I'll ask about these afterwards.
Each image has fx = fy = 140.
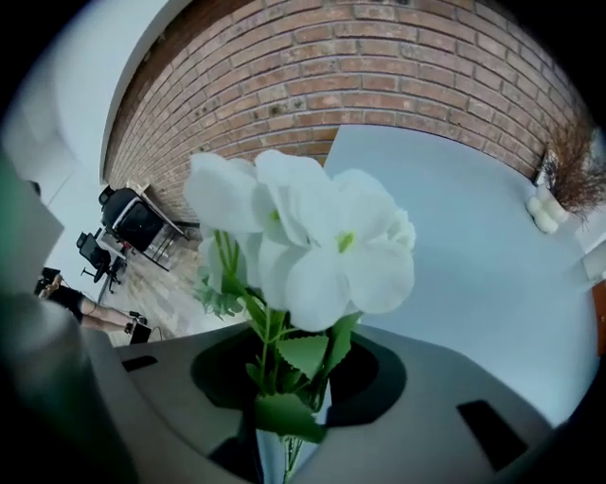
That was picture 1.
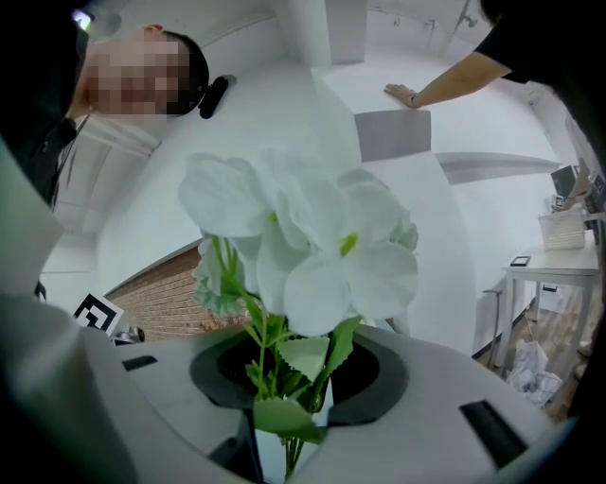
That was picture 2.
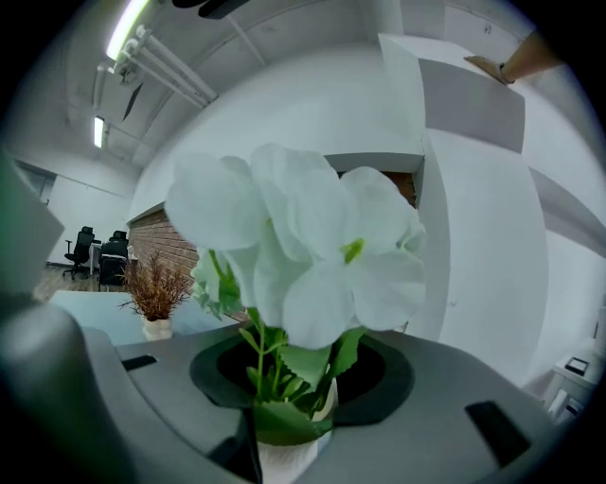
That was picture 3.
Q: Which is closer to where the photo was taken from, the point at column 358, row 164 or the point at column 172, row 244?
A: the point at column 358, row 164
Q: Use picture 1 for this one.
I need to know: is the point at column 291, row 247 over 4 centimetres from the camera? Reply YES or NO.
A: YES
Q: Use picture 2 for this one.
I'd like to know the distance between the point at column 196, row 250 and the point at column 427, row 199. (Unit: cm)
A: around 142.8 centimetres
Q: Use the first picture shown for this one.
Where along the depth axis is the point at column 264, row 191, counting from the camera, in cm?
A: around 6.8 centimetres
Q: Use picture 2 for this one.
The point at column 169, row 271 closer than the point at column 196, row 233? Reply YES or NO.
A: NO
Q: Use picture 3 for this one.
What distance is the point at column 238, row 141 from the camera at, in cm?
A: around 60.7 centimetres
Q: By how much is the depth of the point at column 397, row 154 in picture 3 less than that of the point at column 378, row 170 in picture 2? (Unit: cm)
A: 20.8 centimetres
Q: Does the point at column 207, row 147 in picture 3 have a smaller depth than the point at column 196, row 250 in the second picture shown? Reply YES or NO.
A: YES
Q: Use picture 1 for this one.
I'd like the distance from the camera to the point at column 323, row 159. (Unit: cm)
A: around 54.8 centimetres
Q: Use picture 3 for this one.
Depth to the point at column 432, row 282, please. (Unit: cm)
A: around 27.5 centimetres
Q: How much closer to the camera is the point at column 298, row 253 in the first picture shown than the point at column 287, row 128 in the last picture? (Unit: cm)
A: 42.7 centimetres
